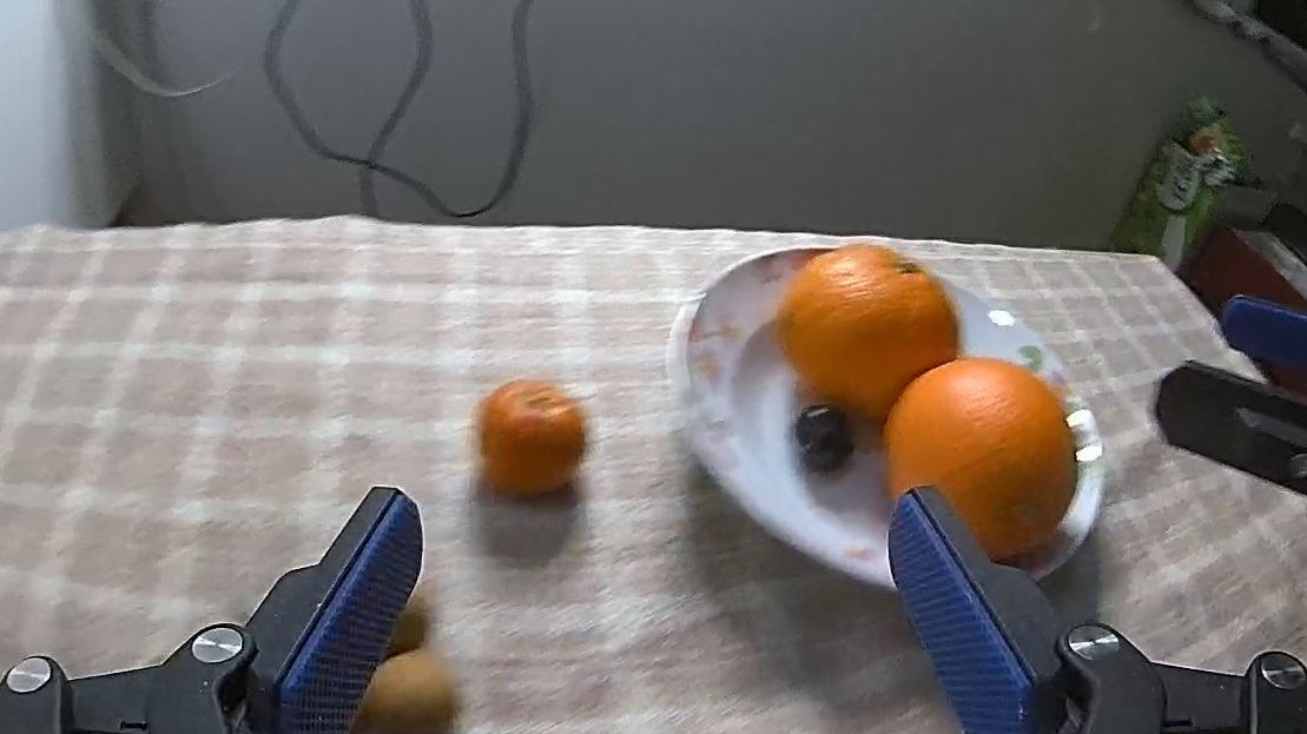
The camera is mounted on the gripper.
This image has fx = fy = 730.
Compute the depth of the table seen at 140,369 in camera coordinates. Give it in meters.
0.244 m
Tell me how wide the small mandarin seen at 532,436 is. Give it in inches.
1.4 in
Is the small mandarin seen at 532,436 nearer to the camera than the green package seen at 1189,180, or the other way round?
the small mandarin
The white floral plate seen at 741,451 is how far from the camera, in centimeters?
24.4 cm
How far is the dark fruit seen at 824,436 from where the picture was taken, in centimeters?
25.2 cm
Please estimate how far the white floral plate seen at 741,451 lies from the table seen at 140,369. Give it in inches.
9.6 in
